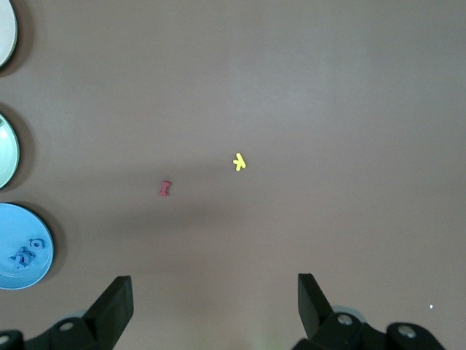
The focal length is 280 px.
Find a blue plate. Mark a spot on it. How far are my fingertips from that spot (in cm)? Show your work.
Where the fingertips would meet: at (216, 278), depth ≈ 16.4 cm
Blue plate: at (26, 244), depth ≈ 62.1 cm
Ahead = object depth - fingertip depth = 62.1 - 16.4 = 45.7 cm
Right of the fingertips ≈ -45.2 cm
Down from the fingertips ≈ 9.2 cm
Total distance = sqrt(ahead^2 + right^2 + down^2) = sqrt(45.7^2 + (-45.2)^2 + 9.2^2) = 64.9 cm
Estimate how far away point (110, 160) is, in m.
0.60
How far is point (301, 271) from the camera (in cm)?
63.5
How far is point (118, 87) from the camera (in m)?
0.57
